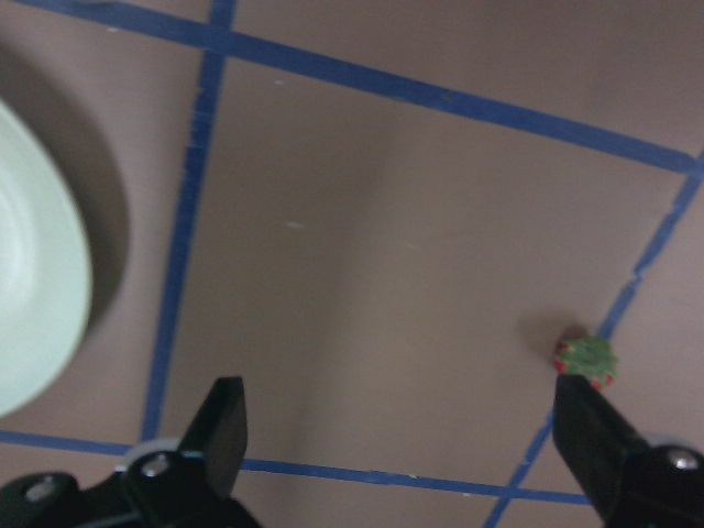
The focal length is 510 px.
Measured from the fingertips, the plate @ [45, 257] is 17.4 centimetres away.
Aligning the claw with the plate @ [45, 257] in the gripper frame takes 15.5 centimetres to the left and 2.5 centimetres up.
